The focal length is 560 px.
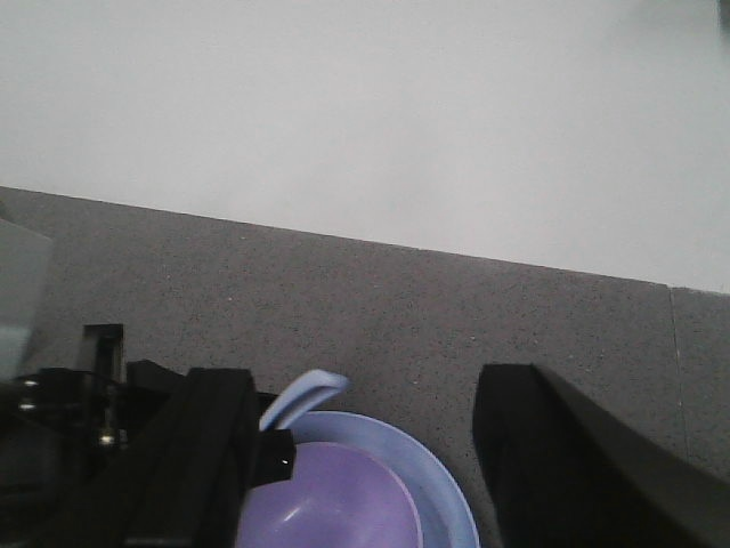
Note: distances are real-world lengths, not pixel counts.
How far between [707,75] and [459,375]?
33.8cm

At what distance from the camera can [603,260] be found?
2.005 ft

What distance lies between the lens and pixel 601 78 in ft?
1.678

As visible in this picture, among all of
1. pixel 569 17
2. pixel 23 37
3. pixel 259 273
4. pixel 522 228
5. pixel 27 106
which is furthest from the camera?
pixel 27 106

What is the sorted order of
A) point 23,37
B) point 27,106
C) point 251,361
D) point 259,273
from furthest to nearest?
point 27,106 → point 23,37 → point 259,273 → point 251,361

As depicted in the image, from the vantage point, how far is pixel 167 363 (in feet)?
1.825

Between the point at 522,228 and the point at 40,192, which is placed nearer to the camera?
the point at 522,228

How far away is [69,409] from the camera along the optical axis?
0.227 metres

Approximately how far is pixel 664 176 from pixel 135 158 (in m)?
0.652

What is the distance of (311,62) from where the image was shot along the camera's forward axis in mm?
605

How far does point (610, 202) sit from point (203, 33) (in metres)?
0.479

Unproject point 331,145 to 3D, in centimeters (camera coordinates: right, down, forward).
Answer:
(-3.7, -12.8, 65.3)

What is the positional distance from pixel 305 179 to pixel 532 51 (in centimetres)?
30.3

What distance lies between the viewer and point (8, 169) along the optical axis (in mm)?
887

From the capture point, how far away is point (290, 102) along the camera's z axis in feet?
2.104

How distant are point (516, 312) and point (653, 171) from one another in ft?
0.619

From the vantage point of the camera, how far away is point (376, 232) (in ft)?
2.295

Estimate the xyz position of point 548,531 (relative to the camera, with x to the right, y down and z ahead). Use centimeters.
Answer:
(2.5, 3.7, 7.5)

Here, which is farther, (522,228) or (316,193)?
(316,193)

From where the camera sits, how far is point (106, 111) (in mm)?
749

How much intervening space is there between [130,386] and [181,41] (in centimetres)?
50.5

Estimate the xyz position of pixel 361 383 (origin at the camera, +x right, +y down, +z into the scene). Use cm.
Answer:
(-0.2, 11.8, 51.5)

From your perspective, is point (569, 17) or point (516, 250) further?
point (516, 250)
